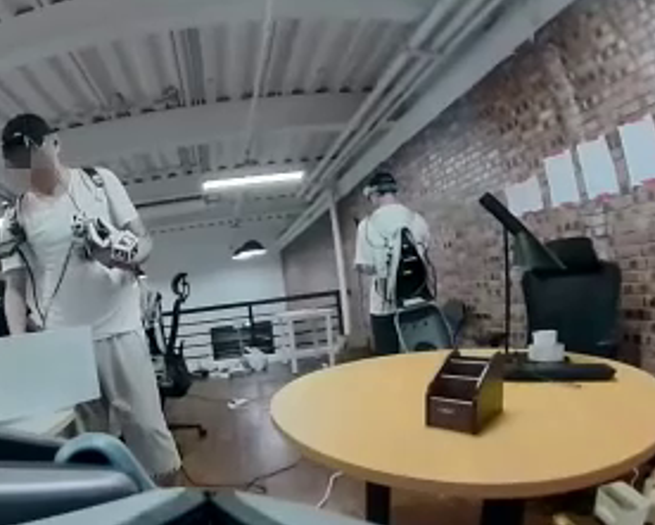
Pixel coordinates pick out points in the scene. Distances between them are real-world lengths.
The vector from the spot at pixel (347, 41) to the spot at pixel (297, 70) has a length of 0.53 meters.
The vector from the spot at pixel (117, 317) to the spot at pixel (309, 214) has a length of 4.12 meters.
The vector from the spot at pixel (41, 15) to the spot at pixel (60, 103) has a length of 1.18 meters.
Judging by eye, the spot at pixel (347, 41) is 2.90 meters from the camera.
Measured from the camera, the closer of the spot at pixel (309, 214) and the spot at pixel (117, 317) is the spot at pixel (117, 317).
